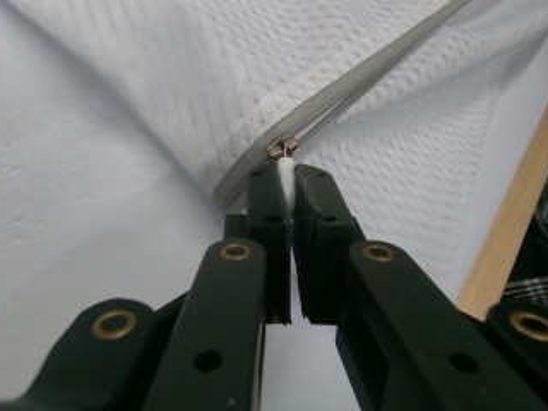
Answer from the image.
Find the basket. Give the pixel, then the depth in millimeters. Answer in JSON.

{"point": null, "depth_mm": null}

